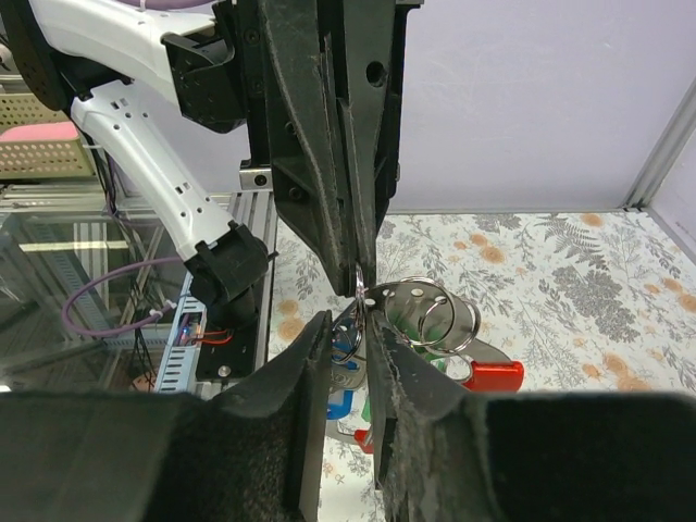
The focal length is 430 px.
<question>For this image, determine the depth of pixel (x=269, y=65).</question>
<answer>I'd say 15.9 centimeters.</answer>
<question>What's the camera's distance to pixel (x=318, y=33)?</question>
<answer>15.2 centimeters or so.</answer>
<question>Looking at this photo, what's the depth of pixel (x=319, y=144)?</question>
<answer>Maybe 14.9 centimeters.</answer>
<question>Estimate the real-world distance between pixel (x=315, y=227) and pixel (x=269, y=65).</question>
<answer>The distance is about 6.4 centimeters.</answer>
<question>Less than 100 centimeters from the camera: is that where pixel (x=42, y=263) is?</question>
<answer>yes</answer>
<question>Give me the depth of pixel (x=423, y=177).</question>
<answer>Roughly 80.9 centimeters.</answer>
